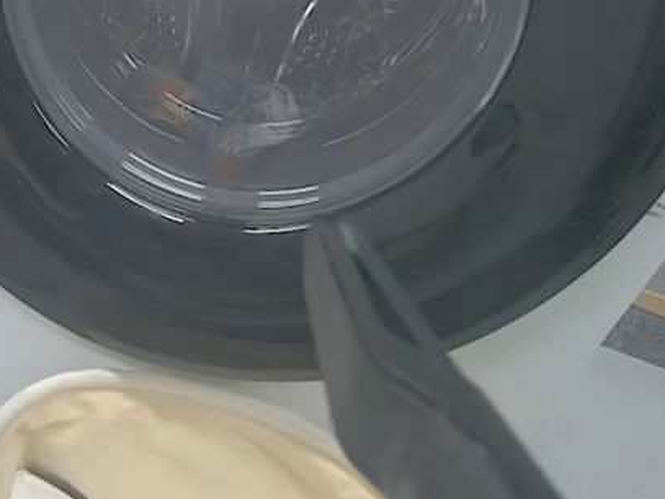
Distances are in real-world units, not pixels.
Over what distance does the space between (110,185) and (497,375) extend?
287 mm

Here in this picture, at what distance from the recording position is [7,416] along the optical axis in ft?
1.56

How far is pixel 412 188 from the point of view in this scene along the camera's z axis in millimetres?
508

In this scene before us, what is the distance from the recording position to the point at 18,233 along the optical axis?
487 millimetres

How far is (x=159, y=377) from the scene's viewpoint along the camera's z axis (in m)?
0.56

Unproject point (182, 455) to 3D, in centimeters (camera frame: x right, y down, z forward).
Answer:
(-10.7, 14.5, 57.8)

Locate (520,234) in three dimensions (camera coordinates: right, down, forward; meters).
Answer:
(0.103, -0.010, 0.486)

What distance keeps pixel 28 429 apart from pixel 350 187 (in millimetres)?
260

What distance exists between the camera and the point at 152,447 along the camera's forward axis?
0.57 meters

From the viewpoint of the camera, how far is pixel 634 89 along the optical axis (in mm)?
443

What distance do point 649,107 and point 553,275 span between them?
0.11 meters

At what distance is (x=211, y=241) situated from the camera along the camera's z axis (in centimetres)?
52.0

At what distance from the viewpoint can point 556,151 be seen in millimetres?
465

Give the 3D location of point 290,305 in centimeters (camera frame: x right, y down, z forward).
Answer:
(-2.7, 3.4, 51.1)

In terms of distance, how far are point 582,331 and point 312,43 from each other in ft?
0.83

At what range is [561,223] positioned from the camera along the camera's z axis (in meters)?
0.48
